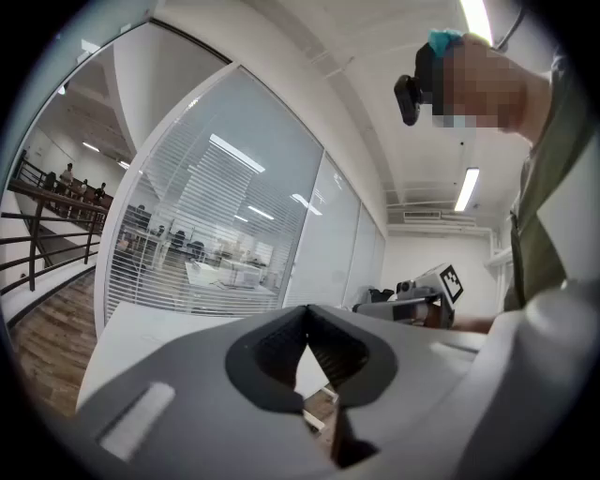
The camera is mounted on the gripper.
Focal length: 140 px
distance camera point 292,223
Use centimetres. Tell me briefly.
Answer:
The range from the camera to point 292,223 is 106.3 cm.
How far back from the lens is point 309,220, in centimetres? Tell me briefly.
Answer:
The camera sees point 309,220 at a depth of 119.0 cm.
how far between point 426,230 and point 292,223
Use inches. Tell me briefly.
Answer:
A straight line from point 426,230 to point 292,223 would be 135.6 in long.
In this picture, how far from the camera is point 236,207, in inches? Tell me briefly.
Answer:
Point 236,207 has a depth from the camera of 30.4 in.
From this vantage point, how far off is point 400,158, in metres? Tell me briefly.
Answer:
The camera is separated from point 400,158 by 1.961 m.
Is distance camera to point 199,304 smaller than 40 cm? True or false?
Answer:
false
